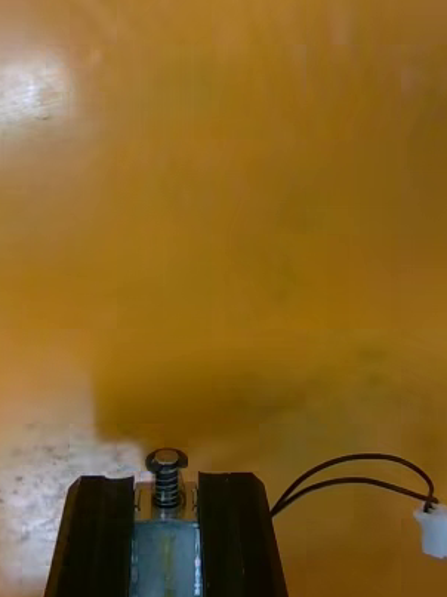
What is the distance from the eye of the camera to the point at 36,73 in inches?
3.62

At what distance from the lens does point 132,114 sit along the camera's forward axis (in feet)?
0.314

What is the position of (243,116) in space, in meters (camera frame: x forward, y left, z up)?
(0.097, -0.003, 0.031)

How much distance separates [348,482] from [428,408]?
22 millimetres

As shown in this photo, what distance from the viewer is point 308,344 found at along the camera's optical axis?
113 mm

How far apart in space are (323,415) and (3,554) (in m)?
0.074

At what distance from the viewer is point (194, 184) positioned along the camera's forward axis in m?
0.101

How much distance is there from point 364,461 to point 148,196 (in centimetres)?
6.8

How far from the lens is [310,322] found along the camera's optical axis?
4.38 inches

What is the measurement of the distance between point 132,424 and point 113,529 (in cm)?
2.6

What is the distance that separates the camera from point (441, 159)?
101 millimetres

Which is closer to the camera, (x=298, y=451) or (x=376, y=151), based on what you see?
(x=376, y=151)

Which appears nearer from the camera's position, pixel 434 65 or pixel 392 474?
pixel 434 65

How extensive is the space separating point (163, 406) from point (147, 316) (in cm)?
1.9

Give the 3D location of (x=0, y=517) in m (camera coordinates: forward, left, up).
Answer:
(0.124, 0.046, -0.045)

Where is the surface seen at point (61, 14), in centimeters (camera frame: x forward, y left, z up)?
(8.9, 2.7, 4.7)

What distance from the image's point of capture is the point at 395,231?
0.106 metres

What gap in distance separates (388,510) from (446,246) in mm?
56

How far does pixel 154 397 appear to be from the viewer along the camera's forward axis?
0.115 m

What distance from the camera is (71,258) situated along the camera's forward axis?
0.104m

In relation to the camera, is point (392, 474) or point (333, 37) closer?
point (333, 37)
